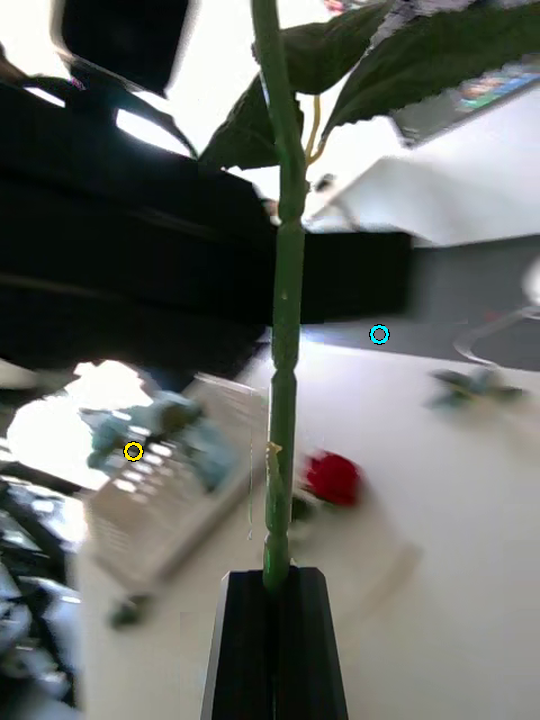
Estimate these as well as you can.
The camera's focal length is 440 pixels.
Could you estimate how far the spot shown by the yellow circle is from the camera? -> 90.9 centimetres
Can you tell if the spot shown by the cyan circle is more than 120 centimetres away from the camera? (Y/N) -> Y
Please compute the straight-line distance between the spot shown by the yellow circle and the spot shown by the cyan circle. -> 179.4 centimetres
